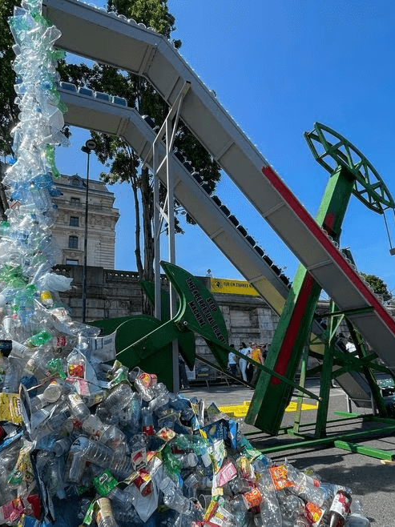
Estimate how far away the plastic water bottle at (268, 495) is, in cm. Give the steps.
Opposite edges: (266, 469), (272, 526)
Real span: about 40.5 cm
Span in the image = sqrt((272 - 266)^2 + (526 - 469)^2) = 57 px
Focal length: about 360 px
Distance = focal length * real span / span in the image = 360 * 40.5 / 57 = 255.8 cm
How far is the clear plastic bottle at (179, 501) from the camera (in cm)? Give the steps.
Opposite edges: (167, 476), (167, 526)
Real span: about 34.2 cm
Span in the image = 526 - 476 = 50 px
Distance = focal length * real span / span in the image = 360 * 34.2 / 50 = 246.2 cm
